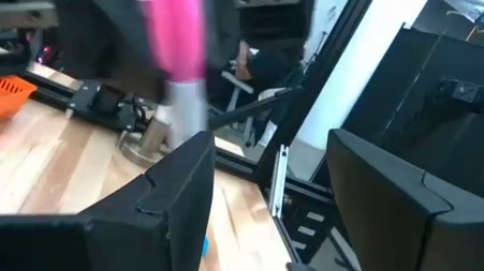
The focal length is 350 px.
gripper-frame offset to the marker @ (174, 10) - 29 mm to the left, 43 mm up, 1 mm back.
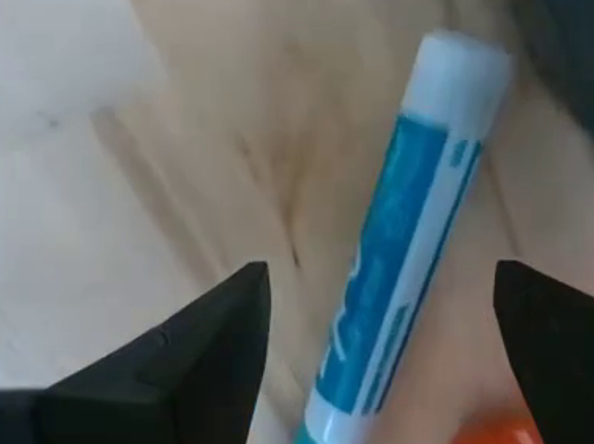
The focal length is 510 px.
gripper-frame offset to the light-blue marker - 3 mm to the right, 9 mm up, 3 mm back.
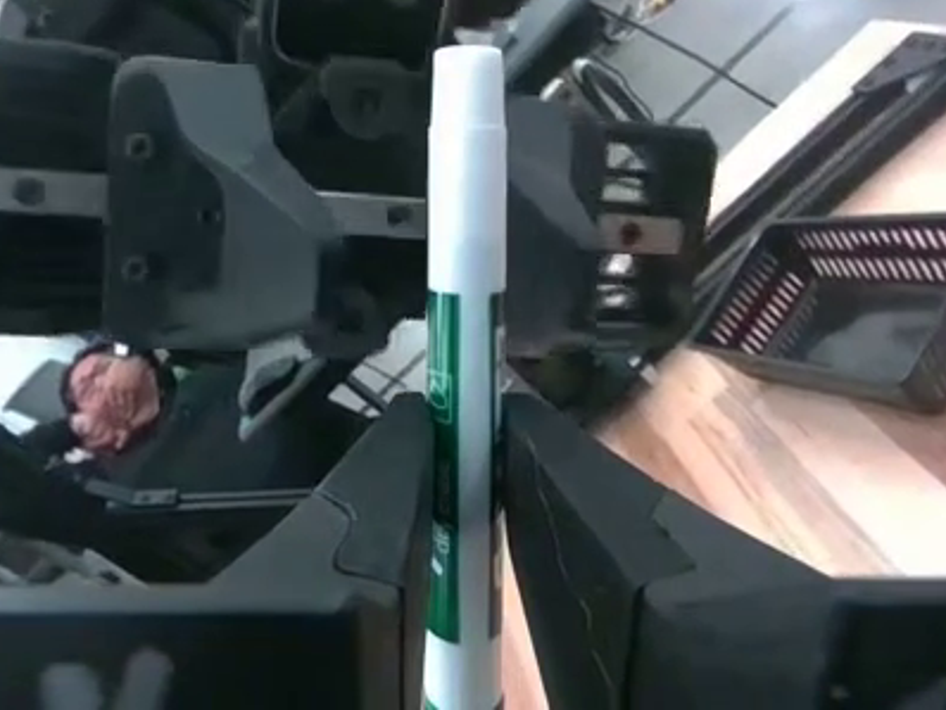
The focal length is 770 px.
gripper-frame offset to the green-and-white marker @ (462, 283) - 1 mm to the left, 22 mm up, 5 mm back.
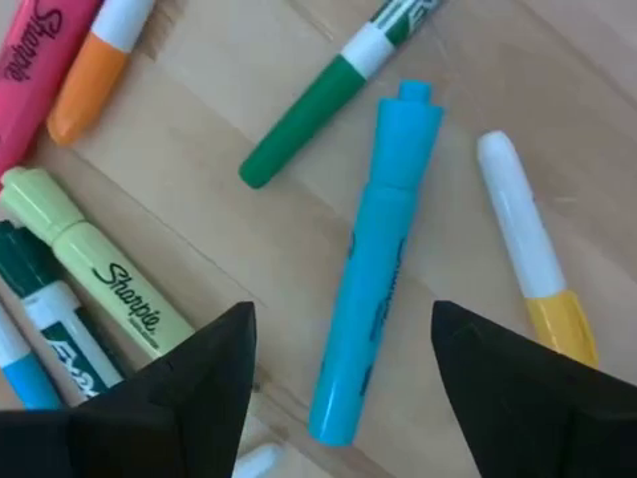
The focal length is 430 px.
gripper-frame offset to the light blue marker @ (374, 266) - 11 mm to the right, 3 mm up, 24 mm forward.
